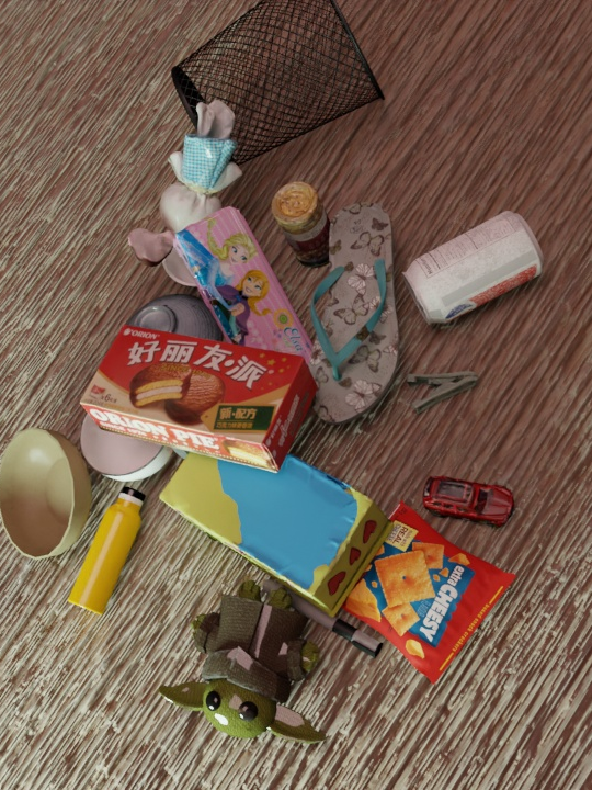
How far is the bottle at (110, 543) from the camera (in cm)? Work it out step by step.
Edges: (135, 489), (85, 609)
Actual size ≈ 14.8 cm
Size in the image = √((135 - 85)² + (609 - 489)²) = 130 px
Focal length ≈ 1010 px
Distance from the camera = focal length × actual size / size in the image = 1010 × 14.8 / 130 = 115.0 cm
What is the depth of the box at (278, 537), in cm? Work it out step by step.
Edges: (188, 455), (366, 570)
Actual size ≈ 22.5 cm
Size in the image = √((366 - 188)² + (570 - 455)²) = 212 px
Distance from the camera = focal length × actual size / size in the image = 1010 × 22.5 / 212 = 107.2 cm
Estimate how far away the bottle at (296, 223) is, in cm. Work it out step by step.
Edges: (285, 184), (325, 264)
Actual size ≈ 10.4 cm
Size in the image = √((325 - 285)² + (264 - 184)²) = 89 px
Distance from the camera = focal length × actual size / size in the image = 1010 × 10.4 / 89 = 118.0 cm
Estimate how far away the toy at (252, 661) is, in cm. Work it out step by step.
Edges: (248, 579), (320, 741)
Actual size ≈ 18.0 cm
Size in the image = √((320 - 248)² + (741 - 579)²) = 177 px
Distance from the camera = focal length × actual size / size in the image = 1010 × 18.0 / 177 = 102.7 cm
